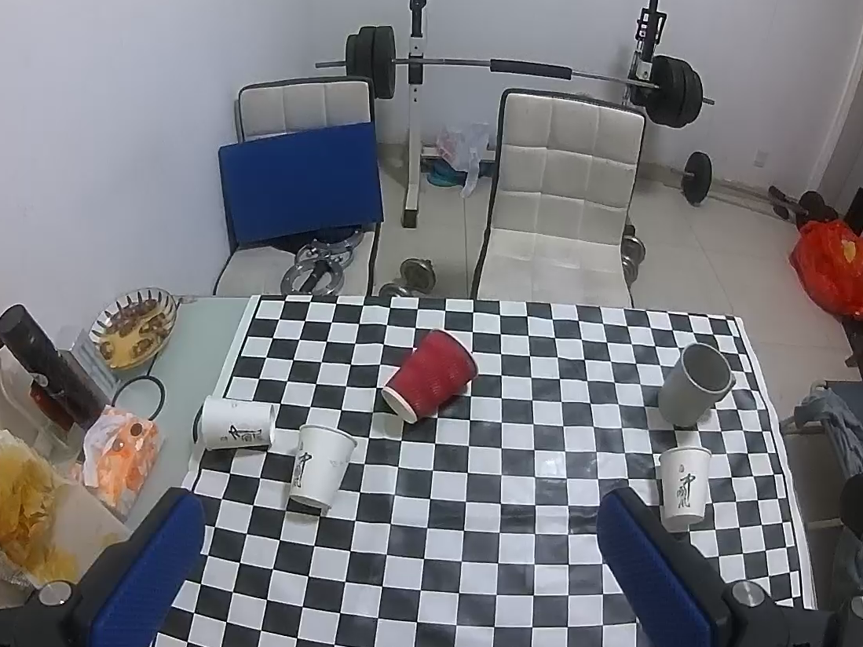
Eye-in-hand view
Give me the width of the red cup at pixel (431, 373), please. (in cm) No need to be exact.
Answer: 8 centimetres.
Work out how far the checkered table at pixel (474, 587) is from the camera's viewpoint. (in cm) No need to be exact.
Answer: 51 centimetres.
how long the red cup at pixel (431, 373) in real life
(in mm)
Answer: 124 millimetres.
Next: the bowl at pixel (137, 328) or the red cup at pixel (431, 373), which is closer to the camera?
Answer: The red cup.
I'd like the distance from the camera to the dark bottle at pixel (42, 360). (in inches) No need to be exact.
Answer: 19 inches.
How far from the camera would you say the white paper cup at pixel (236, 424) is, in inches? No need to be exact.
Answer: 23 inches.
